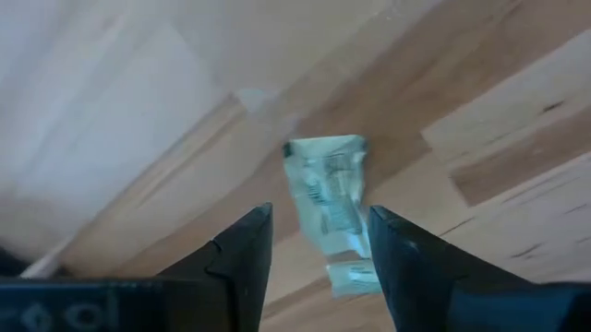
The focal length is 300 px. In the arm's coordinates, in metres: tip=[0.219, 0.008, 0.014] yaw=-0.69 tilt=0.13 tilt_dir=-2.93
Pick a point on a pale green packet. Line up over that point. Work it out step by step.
Pale green packet: at (323, 162)
Going straight down, the gripper lands at: (325, 192)
Offset right in the image ≈ -0.001 m
Offset up in the image ≈ 0.014 m
Image right, in the arm's axes = (cos(yaw), sin(yaw)) = (cos(-0.69), sin(-0.69)) = (0.771, -0.637)
Image up, in the arm's axes = (-sin(yaw), cos(yaw)) = (0.637, 0.771)
Move = offset right * image right + offset up * image up = -0.001 * (0.771, -0.637) + 0.014 * (0.637, 0.771) = (0.008, 0.011) m
New position = tip + move = (0.219, 0.008) + (0.008, 0.011) = (0.227, 0.019) m
Length of the move = sqrt(0.008^2 + 0.011^2) = 0.014 m
Lined up to begin with (within 0.02 m)? 0.014 < 0.02, so yes
